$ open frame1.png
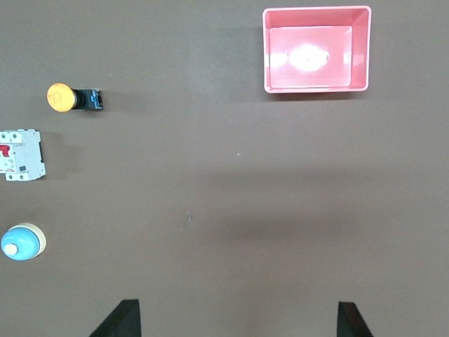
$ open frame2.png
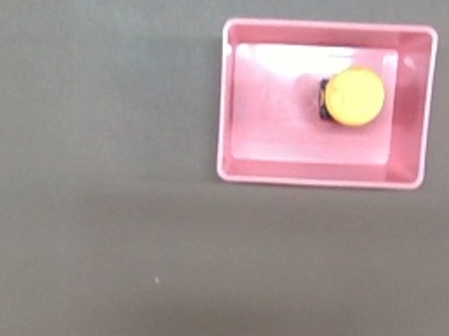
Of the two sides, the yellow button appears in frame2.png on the right.
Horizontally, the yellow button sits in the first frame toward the left.
